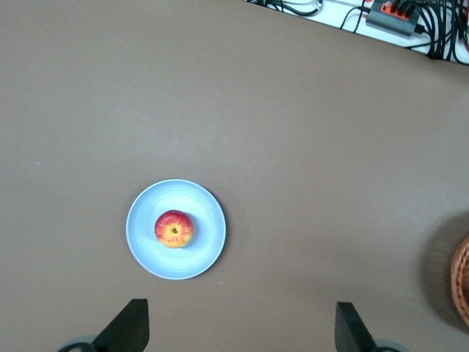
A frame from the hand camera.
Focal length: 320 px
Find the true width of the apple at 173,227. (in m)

The apple at 173,227 is approximately 0.069 metres in width.

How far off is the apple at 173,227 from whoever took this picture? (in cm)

The camera is separated from the apple at 173,227 by 57.9 centimetres.

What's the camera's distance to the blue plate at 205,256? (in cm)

The blue plate at 205,256 has a depth from the camera of 63.6 centimetres.

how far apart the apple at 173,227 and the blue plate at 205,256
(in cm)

As the crow flies, the apple at 173,227 to the blue plate at 205,256 is 9.7 centimetres.

